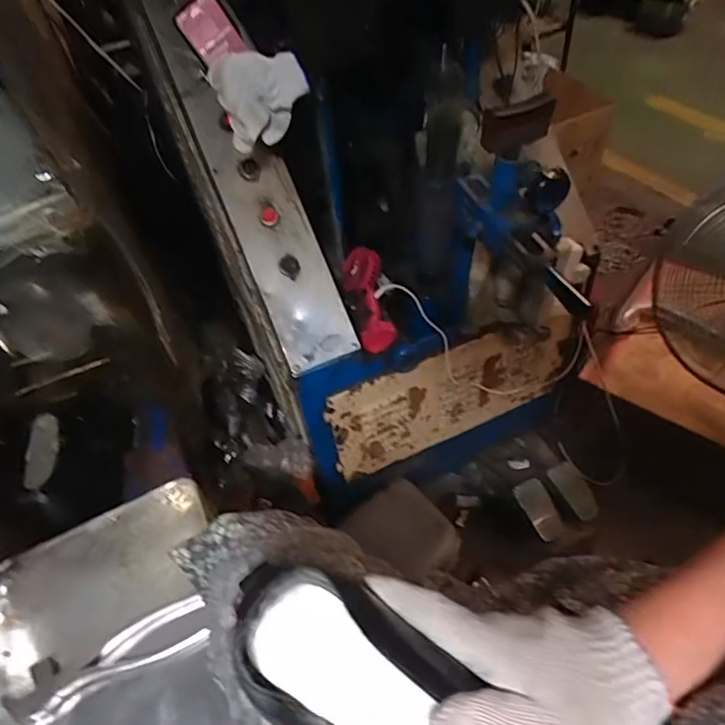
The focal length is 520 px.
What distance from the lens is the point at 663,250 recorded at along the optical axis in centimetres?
122.6

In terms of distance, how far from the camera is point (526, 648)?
0.272 meters

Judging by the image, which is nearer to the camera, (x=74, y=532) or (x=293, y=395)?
(x=74, y=532)

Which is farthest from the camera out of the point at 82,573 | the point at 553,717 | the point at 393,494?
the point at 393,494

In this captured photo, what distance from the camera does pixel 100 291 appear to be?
22.50 inches

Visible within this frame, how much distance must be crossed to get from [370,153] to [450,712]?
3.331 ft

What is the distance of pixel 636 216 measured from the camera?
2144 mm

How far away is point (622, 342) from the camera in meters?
1.410

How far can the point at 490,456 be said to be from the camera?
1.442 m

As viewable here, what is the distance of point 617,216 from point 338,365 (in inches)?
71.01

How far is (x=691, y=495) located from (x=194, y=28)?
1.416 m

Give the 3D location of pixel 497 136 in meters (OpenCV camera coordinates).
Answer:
(0.161, -0.270, 0.623)

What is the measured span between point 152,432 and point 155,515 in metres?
0.216

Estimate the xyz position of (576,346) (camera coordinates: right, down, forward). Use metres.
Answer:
(0.488, -0.036, 1.188)

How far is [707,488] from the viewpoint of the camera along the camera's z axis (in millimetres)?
1258

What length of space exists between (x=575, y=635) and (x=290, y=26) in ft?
2.960

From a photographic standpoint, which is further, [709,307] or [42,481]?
[709,307]

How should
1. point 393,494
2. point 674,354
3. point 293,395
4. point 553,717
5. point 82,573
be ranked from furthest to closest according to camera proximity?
point 674,354 → point 393,494 → point 293,395 → point 82,573 → point 553,717

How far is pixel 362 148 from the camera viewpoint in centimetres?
107.7

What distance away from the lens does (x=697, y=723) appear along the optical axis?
24.1 centimetres

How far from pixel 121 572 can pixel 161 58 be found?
0.806m

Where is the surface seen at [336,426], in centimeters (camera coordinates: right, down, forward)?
(-5.0, 12.3, 100.6)

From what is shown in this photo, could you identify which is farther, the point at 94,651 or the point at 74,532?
the point at 74,532
